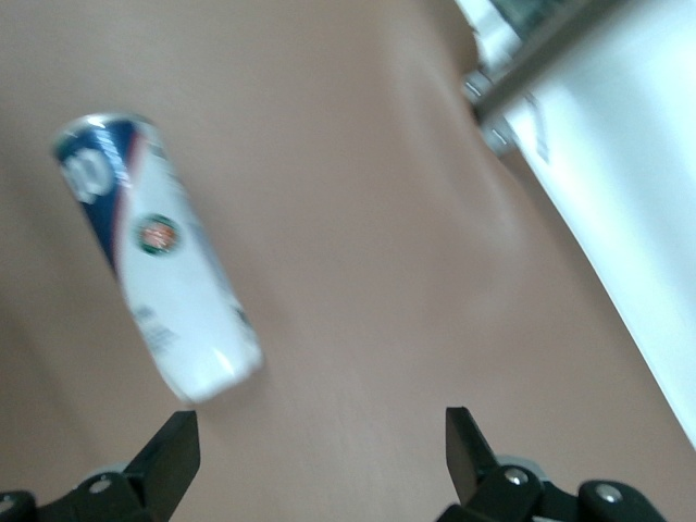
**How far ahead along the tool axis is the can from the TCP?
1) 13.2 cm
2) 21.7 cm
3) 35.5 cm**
1) 13.2 cm

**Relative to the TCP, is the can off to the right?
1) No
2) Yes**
1) No

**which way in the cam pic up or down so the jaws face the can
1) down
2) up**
2) up

